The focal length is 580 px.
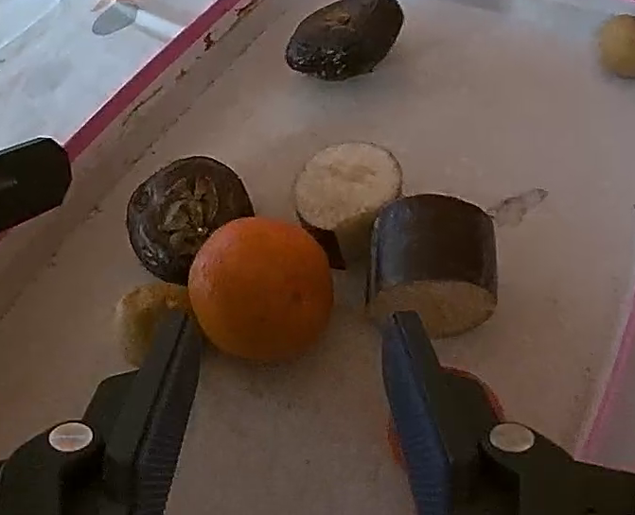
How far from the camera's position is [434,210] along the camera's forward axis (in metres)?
0.15

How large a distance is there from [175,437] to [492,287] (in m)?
0.09

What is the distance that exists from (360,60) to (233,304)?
0.11 m

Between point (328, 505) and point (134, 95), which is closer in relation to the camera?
point (328, 505)

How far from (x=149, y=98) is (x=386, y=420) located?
15.0 cm

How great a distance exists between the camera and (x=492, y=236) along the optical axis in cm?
15.3

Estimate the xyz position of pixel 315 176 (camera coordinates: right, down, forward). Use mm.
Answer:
(-1, -24, 174)

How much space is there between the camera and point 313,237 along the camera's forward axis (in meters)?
0.17

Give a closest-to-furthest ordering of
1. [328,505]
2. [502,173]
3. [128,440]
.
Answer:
[128,440], [328,505], [502,173]

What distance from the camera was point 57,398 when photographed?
0.17 metres

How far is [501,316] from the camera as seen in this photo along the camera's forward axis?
166 millimetres

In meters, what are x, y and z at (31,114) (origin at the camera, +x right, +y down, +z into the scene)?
(-0.143, -0.068, 0.260)

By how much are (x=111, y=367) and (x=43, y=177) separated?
2.71 inches

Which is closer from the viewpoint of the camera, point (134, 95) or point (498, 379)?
point (498, 379)

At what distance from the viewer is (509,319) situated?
165 mm

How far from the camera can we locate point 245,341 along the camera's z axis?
0.15 m

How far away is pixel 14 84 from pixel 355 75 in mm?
189

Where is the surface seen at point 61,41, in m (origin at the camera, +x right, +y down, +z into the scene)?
(-0.148, -0.121, 0.296)

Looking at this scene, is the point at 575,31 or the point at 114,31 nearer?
the point at 575,31

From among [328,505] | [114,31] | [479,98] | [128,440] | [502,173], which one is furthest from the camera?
[114,31]

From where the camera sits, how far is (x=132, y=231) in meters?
0.18

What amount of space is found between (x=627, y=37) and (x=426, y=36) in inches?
3.48

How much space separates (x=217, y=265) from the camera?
5.84 inches
